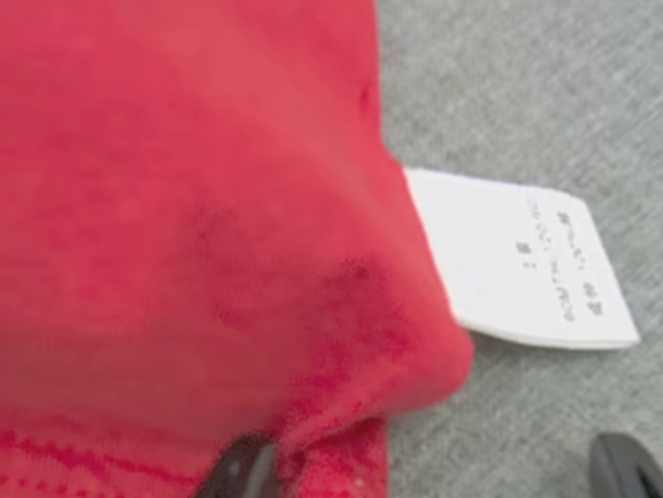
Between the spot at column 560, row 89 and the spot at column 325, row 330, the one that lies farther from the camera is the spot at column 560, row 89.
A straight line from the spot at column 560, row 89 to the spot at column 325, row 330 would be 0.068 m long.
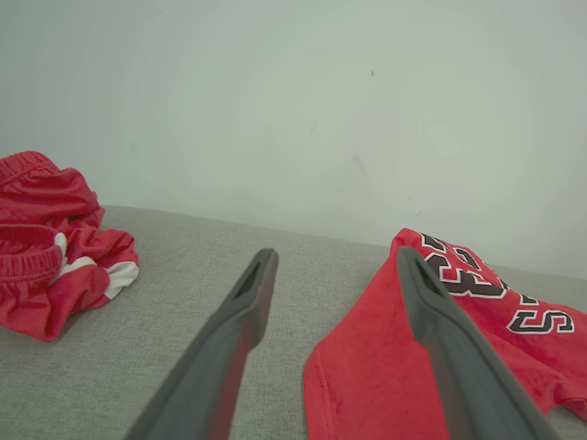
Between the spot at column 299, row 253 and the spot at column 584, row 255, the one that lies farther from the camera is the spot at column 584, row 255.
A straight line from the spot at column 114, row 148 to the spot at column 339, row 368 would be 0.549 m long.
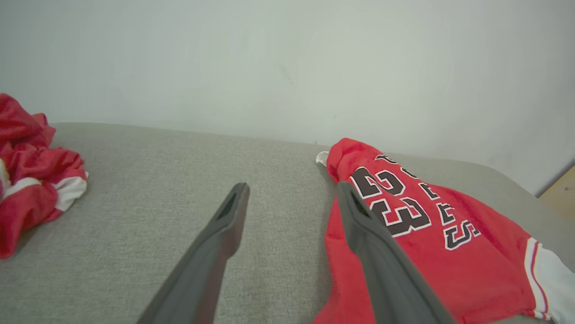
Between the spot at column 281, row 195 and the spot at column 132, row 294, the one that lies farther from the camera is the spot at column 281, row 195.
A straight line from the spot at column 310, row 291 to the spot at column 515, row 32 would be 0.837 m long.
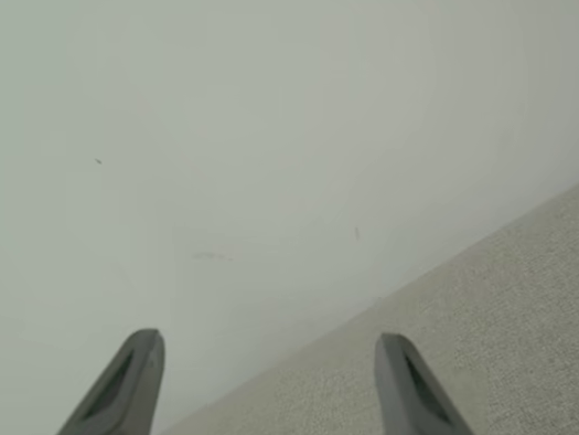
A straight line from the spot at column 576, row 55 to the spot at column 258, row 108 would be 0.305 m long.
